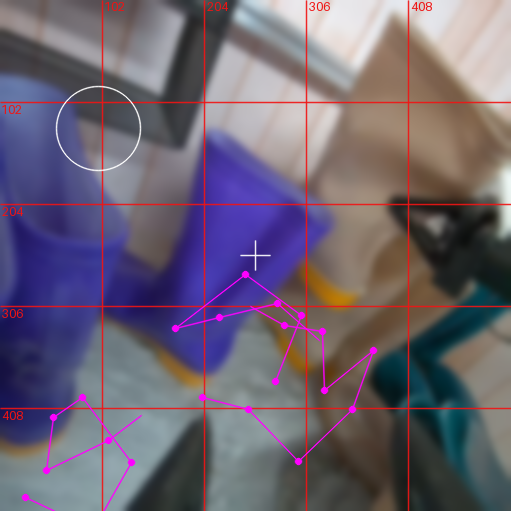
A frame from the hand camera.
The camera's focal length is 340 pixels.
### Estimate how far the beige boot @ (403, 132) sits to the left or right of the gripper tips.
0.088 meters to the right

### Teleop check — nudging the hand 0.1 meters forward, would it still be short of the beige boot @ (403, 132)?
yes

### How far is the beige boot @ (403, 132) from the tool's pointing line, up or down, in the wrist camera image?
0.028 meters up

